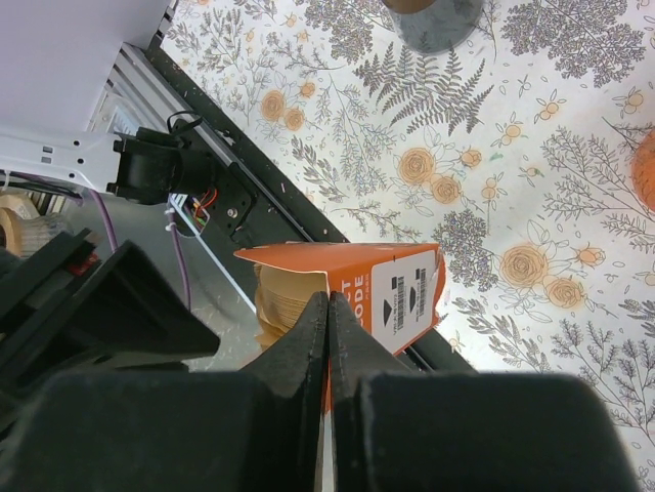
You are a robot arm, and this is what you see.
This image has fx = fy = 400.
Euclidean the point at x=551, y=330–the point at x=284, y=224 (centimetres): 32.3
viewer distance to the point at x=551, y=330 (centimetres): 36.9
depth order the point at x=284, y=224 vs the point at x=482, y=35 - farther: point at x=284, y=224
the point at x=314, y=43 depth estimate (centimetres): 48.6
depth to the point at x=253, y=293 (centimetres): 54.7
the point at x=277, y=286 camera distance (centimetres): 18.3
